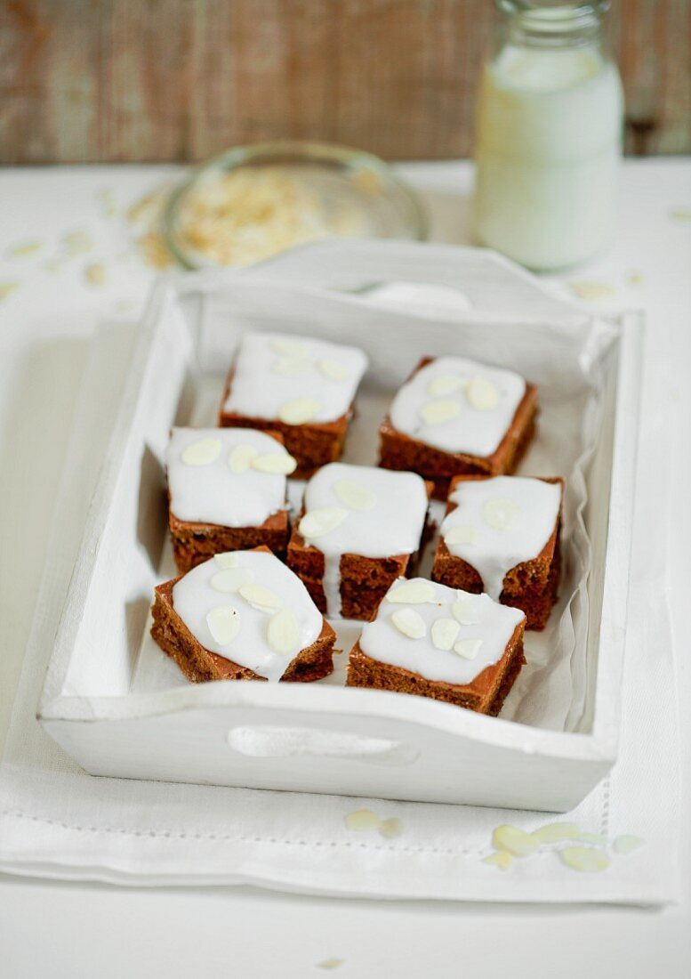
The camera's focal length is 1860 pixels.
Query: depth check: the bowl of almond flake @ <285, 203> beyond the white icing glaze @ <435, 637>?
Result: yes
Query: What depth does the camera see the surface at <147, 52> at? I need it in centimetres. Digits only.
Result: 89.3
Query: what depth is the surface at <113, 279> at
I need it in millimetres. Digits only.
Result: 870
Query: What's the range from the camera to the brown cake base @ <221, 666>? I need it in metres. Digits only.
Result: 0.644
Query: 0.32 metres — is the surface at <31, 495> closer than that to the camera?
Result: no
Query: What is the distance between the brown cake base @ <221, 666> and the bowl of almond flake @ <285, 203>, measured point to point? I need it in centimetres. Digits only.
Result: 31.5
